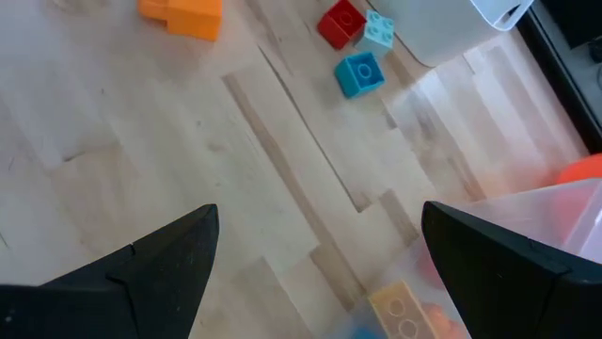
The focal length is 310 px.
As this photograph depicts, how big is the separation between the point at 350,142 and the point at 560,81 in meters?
0.34

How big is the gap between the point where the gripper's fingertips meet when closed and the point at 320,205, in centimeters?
14.4

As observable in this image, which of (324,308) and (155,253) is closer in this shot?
(155,253)

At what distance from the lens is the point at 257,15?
267 millimetres

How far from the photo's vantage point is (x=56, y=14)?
0.685 feet

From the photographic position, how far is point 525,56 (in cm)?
40.6

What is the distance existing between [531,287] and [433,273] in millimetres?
238

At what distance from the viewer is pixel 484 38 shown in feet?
0.88

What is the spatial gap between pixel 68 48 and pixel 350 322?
0.29 metres

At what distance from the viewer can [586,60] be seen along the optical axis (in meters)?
2.19

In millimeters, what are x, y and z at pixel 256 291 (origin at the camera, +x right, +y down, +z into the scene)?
(-31, 89, 220)

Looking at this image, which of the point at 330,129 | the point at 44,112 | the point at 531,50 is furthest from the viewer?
the point at 531,50

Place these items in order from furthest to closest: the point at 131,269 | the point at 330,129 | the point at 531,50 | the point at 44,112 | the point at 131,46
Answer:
the point at 531,50 > the point at 330,129 > the point at 131,46 > the point at 44,112 > the point at 131,269

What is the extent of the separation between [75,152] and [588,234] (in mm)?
286

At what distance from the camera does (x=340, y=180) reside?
264 mm

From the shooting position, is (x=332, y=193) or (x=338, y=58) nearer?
(x=332, y=193)

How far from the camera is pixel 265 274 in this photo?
0.23 metres

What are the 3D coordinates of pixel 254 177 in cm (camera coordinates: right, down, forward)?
(-3.5, 0.7, 23.7)

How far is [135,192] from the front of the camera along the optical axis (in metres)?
0.20

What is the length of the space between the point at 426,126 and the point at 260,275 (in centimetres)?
21.9

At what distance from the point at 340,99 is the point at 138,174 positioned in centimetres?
17.7

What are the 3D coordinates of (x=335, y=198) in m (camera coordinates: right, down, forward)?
(0.030, 0.025, 0.259)

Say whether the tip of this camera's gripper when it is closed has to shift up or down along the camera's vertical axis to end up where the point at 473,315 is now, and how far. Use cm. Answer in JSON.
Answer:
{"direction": "down", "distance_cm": 2.2}

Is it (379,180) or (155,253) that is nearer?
(155,253)

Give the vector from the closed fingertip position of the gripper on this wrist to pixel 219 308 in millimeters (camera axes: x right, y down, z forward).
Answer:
(-65, 78, 100)

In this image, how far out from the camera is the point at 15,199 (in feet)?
0.59

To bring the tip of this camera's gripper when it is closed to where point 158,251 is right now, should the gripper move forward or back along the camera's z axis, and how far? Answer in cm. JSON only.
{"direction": "back", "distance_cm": 3.9}
